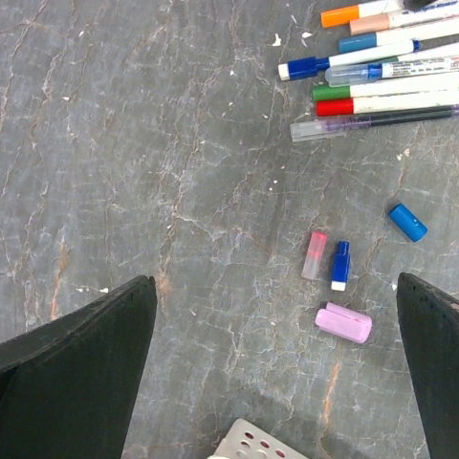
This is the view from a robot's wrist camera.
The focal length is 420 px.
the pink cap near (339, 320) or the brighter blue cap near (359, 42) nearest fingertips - the pink cap
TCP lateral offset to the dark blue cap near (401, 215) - right 0.098 m
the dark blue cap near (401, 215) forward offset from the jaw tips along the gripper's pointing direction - 0.135 m
